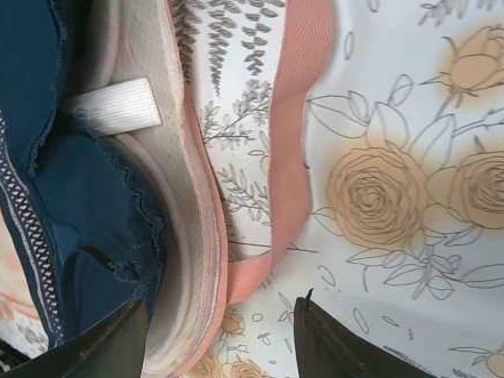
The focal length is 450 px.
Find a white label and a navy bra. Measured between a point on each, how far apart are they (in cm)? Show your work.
White label: pixel (118, 106), depth ≈ 21.9 cm
Navy bra: pixel (28, 120), depth ≈ 23.1 cm
Gap across the image ≈ 5.0 cm
Depth gap = 23.1 - 21.9 = 1.2 cm
Straight-line distance = sqrt(gap across the image^2 + depth gap^2) = sqrt(5.0^2 + 1.2^2) = 5.1 cm
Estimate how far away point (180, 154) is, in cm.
21.4
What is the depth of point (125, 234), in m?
0.215
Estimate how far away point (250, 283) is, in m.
0.225
